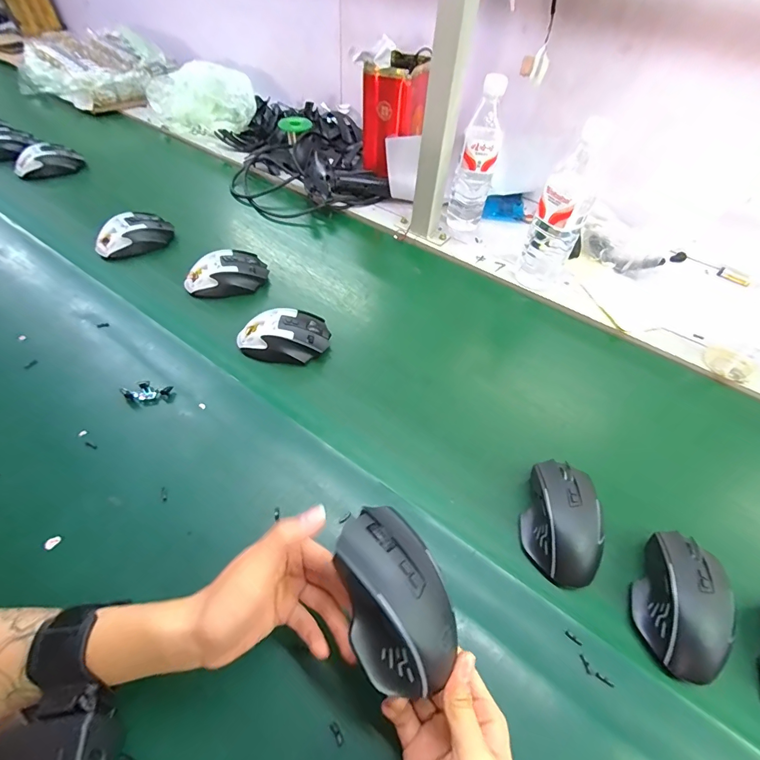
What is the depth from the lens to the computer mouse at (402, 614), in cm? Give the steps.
Edge pixels: (376, 506), (416, 699)
True size across the view ≈ 13.2 cm
Size in the image = √((416 - 376)² + (699 - 506)²) = 197 px
Focal length ≈ 390 px
Distance from the camera = focal length × true size / size in the image = 390 × 13.2 / 197 = 26.1 cm
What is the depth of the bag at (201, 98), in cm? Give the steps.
Edge pixels: (146, 91), (256, 104)
True size across the view ≈ 26.8 cm
Size in the image = √((256 - 146)² + (104 - 91)²) = 111 px
Distance from the camera = focal length × true size / size in the image = 390 × 26.8 / 111 = 94.2 cm
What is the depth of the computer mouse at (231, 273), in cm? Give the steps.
Edge pixels: (183, 283), (269, 271)
True size across the view ≈ 13.0 cm
Size in the image = √((269 - 183)² + (283 - 271)²) = 87 px
Distance from the camera = focal length × true size / size in the image = 390 × 13.0 / 87 = 58.3 cm
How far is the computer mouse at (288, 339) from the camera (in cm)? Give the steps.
Edge pixels: (236, 337), (329, 344)
True size across the view ≈ 12.2 cm
Size in the image = √((329 - 236)² + (344 - 337)²) = 93 px
Distance from the camera = focal length × true size / size in the image = 390 × 12.2 / 93 = 51.2 cm
